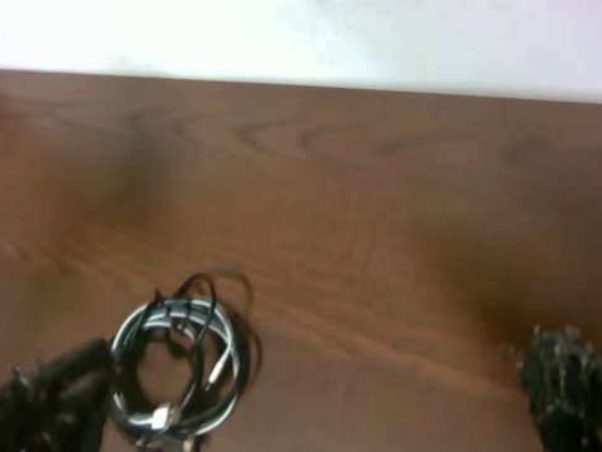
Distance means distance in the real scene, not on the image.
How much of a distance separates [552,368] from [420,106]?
462 millimetres

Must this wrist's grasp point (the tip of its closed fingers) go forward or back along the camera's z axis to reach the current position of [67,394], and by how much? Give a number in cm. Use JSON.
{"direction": "back", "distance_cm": 1.8}

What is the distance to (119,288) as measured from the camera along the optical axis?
0.444 meters

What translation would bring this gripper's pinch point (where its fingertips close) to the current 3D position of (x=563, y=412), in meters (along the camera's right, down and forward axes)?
(0.051, 0.003, -0.014)

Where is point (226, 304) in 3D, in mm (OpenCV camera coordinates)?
(-73, 77, 402)

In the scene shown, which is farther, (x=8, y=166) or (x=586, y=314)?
(x=8, y=166)

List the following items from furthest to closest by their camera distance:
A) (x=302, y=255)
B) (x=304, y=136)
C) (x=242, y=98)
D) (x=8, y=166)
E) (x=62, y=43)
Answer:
(x=62, y=43)
(x=8, y=166)
(x=242, y=98)
(x=304, y=136)
(x=302, y=255)

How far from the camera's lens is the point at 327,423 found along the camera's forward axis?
0.320 m

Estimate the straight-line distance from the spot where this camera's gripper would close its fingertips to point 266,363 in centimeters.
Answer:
28.1

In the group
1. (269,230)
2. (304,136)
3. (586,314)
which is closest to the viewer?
(586,314)

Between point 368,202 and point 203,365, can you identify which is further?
point 368,202

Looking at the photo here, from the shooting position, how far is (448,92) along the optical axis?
495mm

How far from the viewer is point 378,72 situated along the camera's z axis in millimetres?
507

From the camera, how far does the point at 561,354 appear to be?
0.258ft

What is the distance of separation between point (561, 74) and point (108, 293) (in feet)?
1.778

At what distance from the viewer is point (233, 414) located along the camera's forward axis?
1.120ft

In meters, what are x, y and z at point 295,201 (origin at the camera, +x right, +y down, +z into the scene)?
(-0.006, -0.027, 0.457)

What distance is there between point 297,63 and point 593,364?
533 millimetres

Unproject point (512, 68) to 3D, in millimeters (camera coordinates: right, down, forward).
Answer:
(234, -174, 440)

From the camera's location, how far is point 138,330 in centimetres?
38.2

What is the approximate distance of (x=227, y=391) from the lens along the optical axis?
35.3cm

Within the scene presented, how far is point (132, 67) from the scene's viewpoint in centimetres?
67.6

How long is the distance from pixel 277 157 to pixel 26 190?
14.58 inches

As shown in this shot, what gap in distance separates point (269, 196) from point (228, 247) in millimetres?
76

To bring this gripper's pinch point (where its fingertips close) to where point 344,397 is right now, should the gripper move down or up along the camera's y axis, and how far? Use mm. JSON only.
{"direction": "down", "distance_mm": 104}

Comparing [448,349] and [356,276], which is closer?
[448,349]

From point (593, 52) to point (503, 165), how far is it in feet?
0.456
